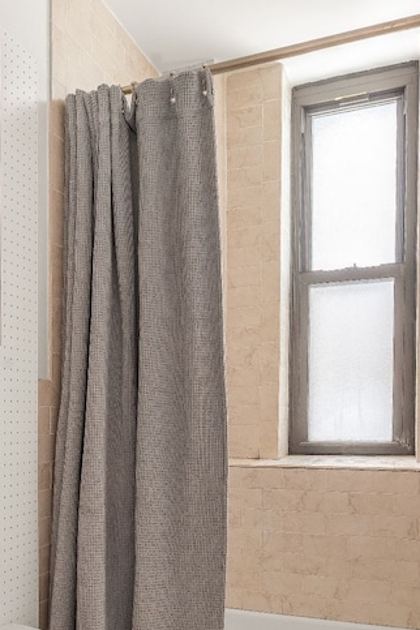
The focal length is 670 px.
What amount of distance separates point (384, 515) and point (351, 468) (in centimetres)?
20

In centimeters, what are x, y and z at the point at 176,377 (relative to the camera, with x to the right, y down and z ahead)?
(-9, 18, 185)

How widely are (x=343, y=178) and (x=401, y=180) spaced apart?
0.81ft

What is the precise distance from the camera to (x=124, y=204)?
1.93m

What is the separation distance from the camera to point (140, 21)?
258 centimetres

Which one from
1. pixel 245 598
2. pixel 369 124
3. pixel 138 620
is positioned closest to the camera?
pixel 138 620

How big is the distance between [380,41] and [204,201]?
1.42m

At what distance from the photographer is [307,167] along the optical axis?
3176 mm

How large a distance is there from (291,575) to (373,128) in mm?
1929

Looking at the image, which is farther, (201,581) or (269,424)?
(269,424)

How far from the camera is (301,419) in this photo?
118 inches

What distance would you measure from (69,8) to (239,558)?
206cm

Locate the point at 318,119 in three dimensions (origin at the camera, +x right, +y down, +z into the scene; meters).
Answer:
(0.48, -0.87, 3.19)

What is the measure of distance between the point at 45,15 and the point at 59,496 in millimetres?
1411

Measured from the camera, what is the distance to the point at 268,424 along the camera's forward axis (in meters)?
2.82

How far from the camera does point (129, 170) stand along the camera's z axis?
198 cm

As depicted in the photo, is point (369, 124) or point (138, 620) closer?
point (138, 620)

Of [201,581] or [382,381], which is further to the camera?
[382,381]

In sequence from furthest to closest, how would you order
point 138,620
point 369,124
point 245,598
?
1. point 369,124
2. point 245,598
3. point 138,620

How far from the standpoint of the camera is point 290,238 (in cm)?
310

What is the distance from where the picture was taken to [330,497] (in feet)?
8.33

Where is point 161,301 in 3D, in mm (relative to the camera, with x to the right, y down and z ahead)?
(-136, -32, 1855)

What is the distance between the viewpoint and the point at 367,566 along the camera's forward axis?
2.46 meters
